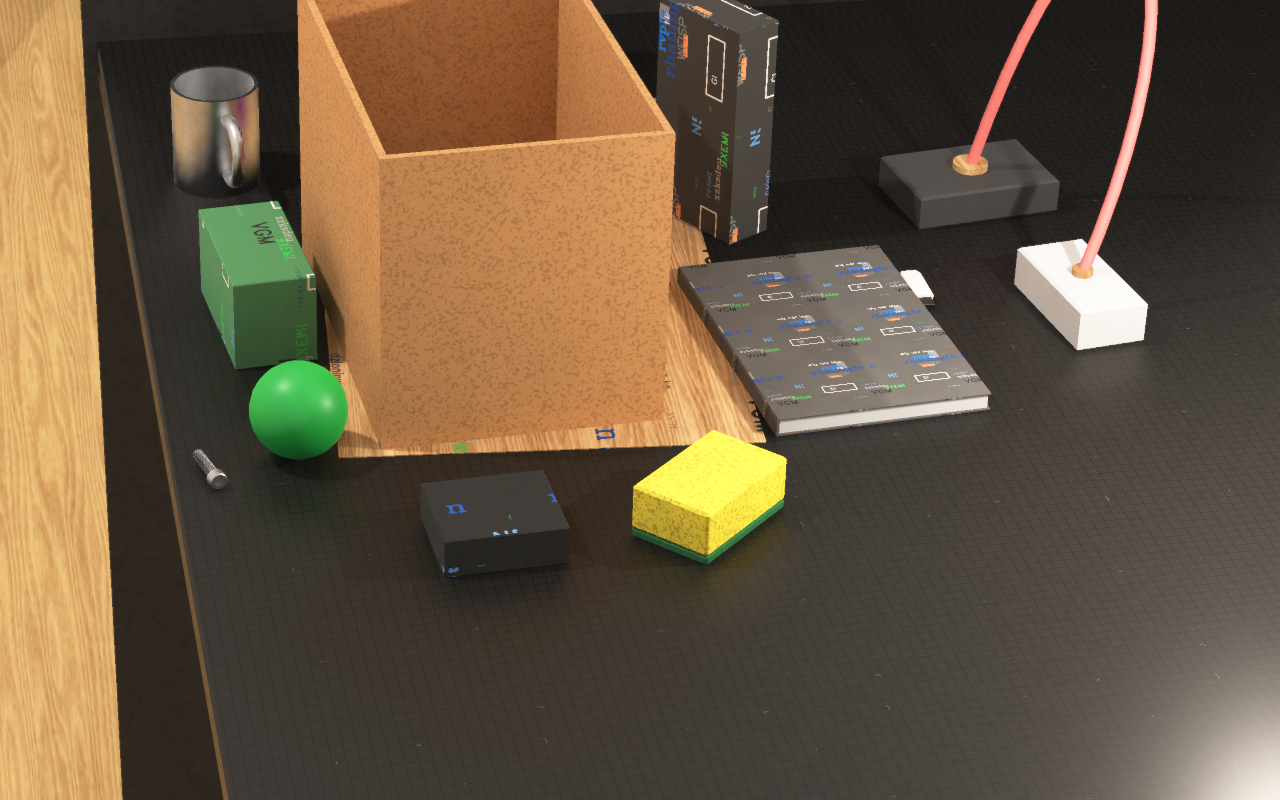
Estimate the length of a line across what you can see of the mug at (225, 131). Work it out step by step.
True size ≈ 6.6 cm
Edges: (172, 133), (258, 130)
Size in pixels = √((258 − 172)² + (133 − 130)²) = 86 px
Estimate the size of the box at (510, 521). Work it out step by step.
True size ≈ 8.9 cm
Edges: (426, 531), (563, 515)
Size in pixels = √((563 − 426)² + (531 − 515)²) = 138 px
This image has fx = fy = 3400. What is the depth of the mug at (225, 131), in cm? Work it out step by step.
Depth = focal length × true size / size in pixels = 3400 × 6.6 / 86 = 260.9 cm
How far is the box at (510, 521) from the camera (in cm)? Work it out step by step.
Depth = focal length × true size / size in pixels = 3400 × 8.9 / 138 = 219.3 cm
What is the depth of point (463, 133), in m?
2.552
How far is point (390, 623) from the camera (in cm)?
214.0
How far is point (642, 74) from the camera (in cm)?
287.0
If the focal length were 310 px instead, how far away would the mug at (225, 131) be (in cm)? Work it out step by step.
Depth = focal length × true size / size in pixels = 310 × 6.6 / 86 = 23.8 cm
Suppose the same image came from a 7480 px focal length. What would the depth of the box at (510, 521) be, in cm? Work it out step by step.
Depth = focal length × true size / size in pixels = 7480 × 8.9 / 138 = 482.4 cm
